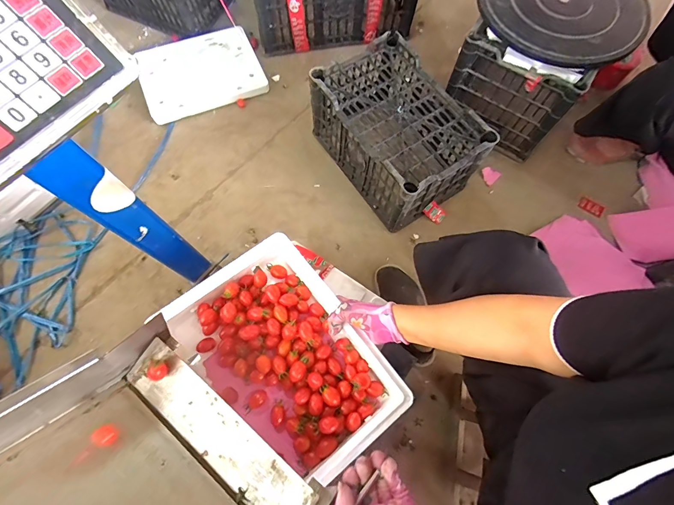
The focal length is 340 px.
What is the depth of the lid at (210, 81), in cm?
103.8
